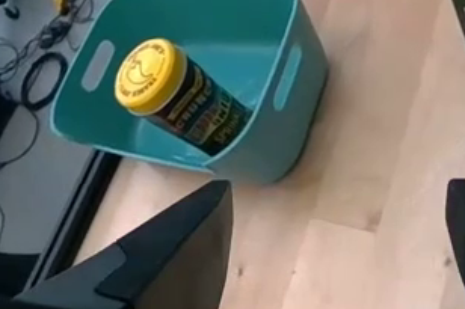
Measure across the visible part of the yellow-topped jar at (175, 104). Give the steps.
True size ≈ 4.5 cm
Endpoints: (160, 126), (202, 69)
Size in pixels = sqrt((202 - 160)^2 + (126 - 69)^2) = 71 px
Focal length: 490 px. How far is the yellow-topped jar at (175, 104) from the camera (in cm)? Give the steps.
Depth = focal length * true size / size in pixels = 490 * 4.5 / 71 = 31.1 cm
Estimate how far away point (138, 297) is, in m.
0.059
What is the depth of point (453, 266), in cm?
26.9
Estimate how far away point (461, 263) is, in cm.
9.8
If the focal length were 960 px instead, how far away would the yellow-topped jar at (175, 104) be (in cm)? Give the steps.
Depth = focal length * true size / size in pixels = 960 * 4.5 / 71 = 60.8 cm
